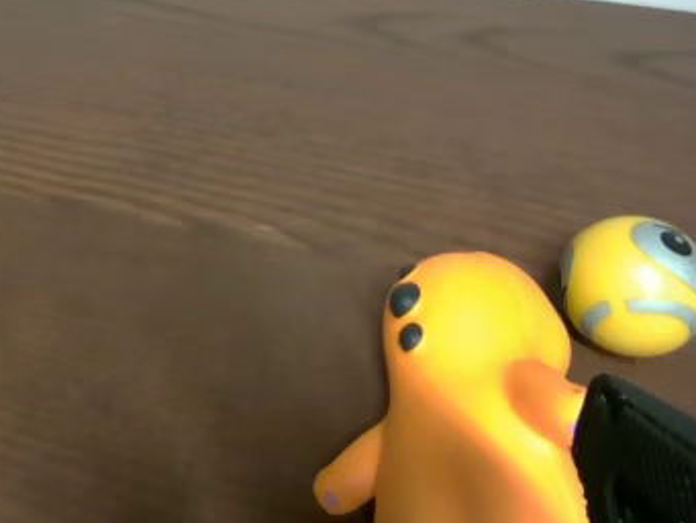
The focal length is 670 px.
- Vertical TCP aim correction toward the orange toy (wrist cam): down
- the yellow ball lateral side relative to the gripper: right
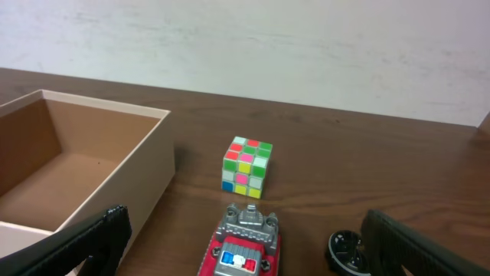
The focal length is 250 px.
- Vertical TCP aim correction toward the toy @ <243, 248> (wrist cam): down
